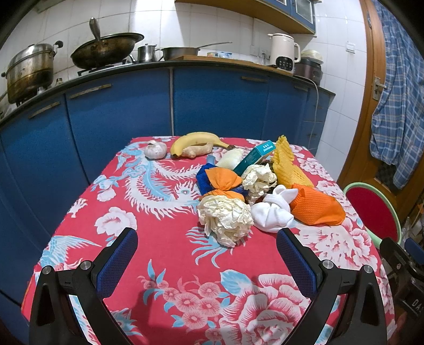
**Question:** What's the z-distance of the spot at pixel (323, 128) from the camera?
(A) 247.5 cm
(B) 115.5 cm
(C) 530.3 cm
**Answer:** B

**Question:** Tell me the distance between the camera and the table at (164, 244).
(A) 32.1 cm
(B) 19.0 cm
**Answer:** B

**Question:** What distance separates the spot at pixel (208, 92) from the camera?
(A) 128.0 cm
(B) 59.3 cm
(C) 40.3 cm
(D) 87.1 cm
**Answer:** B

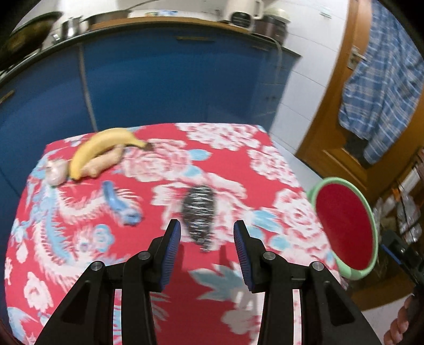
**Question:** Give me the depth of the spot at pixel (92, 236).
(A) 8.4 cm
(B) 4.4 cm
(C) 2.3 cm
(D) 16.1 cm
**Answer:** D

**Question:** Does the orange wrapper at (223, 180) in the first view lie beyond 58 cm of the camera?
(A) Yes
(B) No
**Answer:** B

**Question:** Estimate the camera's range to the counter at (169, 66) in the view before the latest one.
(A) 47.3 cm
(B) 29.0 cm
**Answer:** A

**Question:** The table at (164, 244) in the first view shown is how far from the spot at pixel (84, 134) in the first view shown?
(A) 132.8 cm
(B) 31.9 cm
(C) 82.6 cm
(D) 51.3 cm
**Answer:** D

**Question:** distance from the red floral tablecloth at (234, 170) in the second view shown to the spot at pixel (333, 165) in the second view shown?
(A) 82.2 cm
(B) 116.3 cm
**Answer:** B

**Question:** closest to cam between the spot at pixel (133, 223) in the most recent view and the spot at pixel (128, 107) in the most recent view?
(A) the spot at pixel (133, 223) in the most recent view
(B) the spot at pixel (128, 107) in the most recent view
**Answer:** A

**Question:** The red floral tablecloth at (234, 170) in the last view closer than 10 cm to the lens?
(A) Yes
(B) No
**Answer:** B

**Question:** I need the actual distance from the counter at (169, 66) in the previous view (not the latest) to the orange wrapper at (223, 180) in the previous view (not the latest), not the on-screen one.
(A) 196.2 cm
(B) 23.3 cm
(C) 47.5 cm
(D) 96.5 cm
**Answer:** C

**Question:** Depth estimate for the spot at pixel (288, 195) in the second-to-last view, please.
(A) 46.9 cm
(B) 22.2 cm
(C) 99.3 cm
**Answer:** B

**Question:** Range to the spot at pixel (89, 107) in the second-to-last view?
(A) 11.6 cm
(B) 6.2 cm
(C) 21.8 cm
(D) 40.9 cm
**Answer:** D

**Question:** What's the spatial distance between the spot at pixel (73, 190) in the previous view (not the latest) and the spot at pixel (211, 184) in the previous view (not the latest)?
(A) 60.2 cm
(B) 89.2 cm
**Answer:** A

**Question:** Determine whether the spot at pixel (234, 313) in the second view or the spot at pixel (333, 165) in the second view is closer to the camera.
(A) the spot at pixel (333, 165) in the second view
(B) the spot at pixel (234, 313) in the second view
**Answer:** B

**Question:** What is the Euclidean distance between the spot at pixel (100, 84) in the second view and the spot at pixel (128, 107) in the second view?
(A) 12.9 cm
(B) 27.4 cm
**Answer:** A

